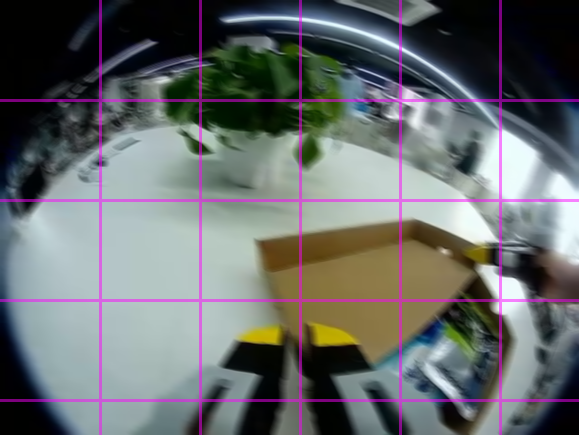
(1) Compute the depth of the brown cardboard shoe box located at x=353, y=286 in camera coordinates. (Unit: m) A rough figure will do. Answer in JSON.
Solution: {"result_m": 0.19}
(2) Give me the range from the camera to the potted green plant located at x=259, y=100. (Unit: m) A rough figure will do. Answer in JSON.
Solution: {"result_m": 0.21}
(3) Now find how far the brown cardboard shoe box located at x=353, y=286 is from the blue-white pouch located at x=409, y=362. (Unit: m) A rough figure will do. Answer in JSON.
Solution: {"result_m": 0.11}
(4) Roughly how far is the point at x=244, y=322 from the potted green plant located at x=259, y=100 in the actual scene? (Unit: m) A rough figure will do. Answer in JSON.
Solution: {"result_m": 0.28}
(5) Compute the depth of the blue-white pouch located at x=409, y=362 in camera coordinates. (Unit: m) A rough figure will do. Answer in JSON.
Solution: {"result_m": 0.14}
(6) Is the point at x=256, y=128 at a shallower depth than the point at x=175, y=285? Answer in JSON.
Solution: {"result": false}
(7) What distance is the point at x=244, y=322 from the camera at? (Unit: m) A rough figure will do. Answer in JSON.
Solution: {"result_m": 0.19}
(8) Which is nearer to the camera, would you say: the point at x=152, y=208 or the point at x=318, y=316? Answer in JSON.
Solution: {"result": "point at x=318, y=316"}
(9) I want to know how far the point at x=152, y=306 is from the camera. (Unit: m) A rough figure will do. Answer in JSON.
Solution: {"result_m": 0.17}
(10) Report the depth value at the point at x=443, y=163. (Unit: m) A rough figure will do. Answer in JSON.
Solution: {"result_m": 2.08}
